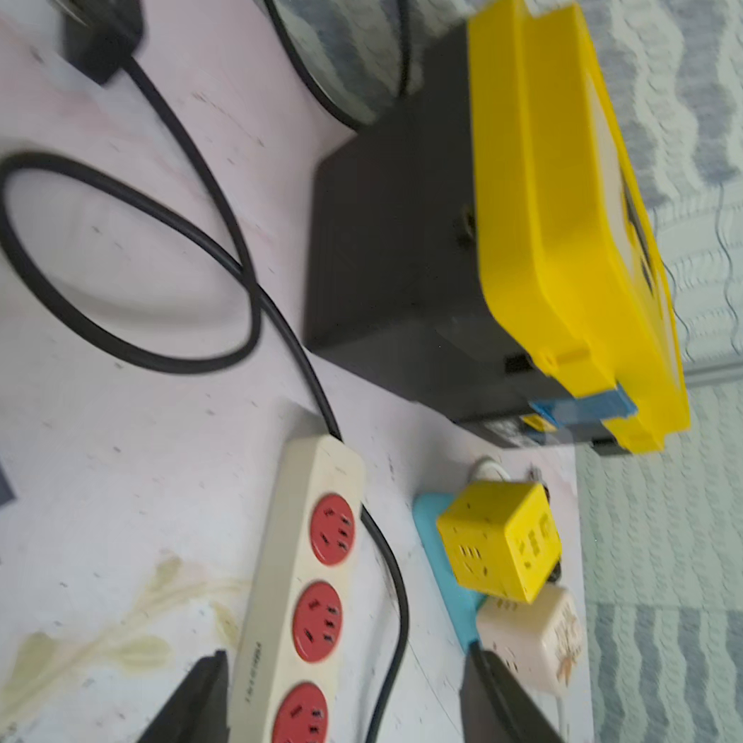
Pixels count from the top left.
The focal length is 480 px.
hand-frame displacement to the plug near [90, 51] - 11.0cm to the left; 12.6cm up; 18.5cm forward
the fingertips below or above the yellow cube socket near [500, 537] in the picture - below
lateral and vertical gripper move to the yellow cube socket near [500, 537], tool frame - 10.2cm to the right; 12.4cm down
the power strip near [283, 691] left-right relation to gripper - left
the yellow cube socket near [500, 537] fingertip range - 24.5cm
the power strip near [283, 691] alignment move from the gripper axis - 3.0cm to the left; 12.4cm down
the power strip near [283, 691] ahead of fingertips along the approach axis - 8.3cm
